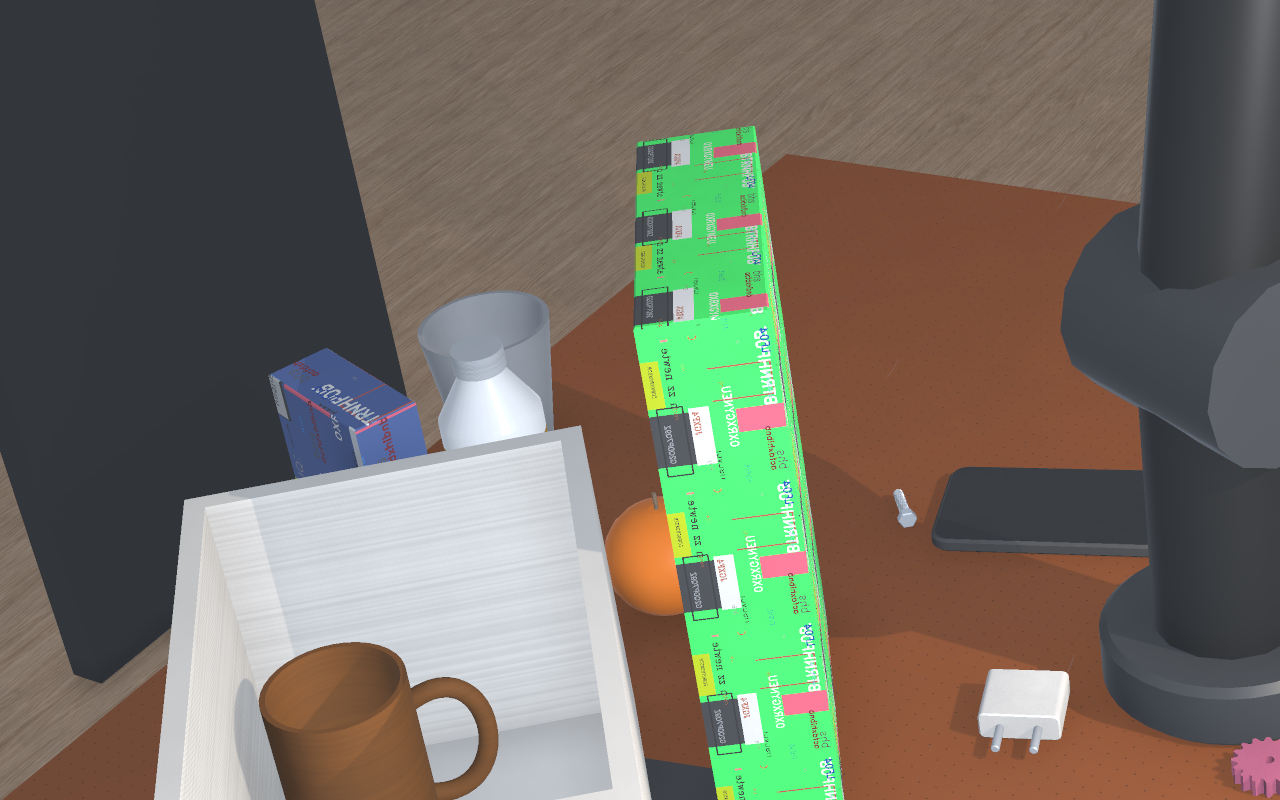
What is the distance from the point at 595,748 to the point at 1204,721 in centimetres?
30.7

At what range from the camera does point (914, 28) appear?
14.300 feet

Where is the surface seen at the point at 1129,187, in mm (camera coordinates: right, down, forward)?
(709, -308, 3731)

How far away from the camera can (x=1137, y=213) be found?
1.220m

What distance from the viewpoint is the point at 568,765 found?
131.8cm

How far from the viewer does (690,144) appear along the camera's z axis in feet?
4.109

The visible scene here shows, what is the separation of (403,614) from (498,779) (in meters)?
0.098

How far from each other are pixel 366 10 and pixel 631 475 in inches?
134.27

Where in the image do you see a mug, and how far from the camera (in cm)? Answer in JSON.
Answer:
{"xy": [368, 743], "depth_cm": 120.8}

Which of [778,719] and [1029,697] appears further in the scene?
[1029,697]

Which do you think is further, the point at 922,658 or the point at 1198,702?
the point at 922,658

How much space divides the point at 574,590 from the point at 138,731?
0.274 metres

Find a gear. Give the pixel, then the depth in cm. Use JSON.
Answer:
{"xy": [1258, 767], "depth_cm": 122.7}

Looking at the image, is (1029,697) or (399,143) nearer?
(1029,697)

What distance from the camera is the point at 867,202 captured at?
1828 mm

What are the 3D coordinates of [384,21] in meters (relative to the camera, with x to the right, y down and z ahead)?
(-0.474, -0.702, 4.778)

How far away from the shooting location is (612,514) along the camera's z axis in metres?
1.526

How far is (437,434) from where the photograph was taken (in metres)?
3.428

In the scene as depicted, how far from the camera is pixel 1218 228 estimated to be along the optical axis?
1149 millimetres
